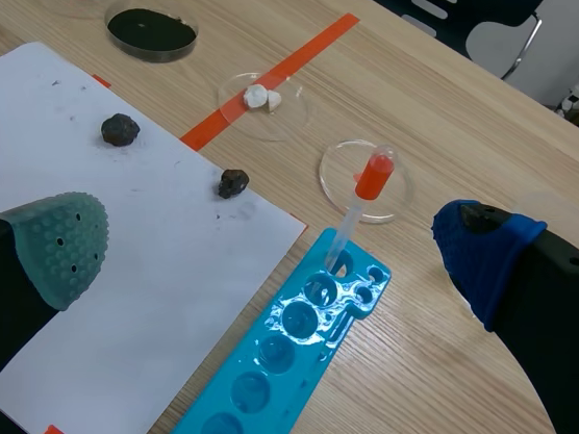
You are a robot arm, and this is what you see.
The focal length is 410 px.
From the look of it, the rack located at (243, 398) is 20.1 cm from the camera.
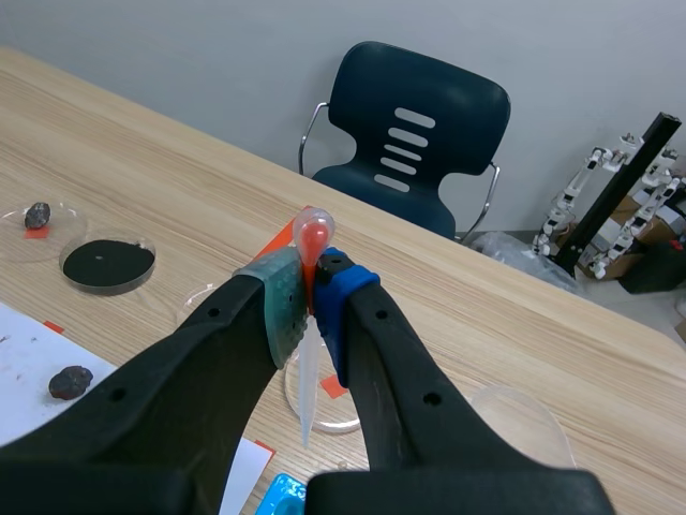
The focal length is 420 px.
From the look of it, the surface at (631, 409) is 45.5 cm from the camera.
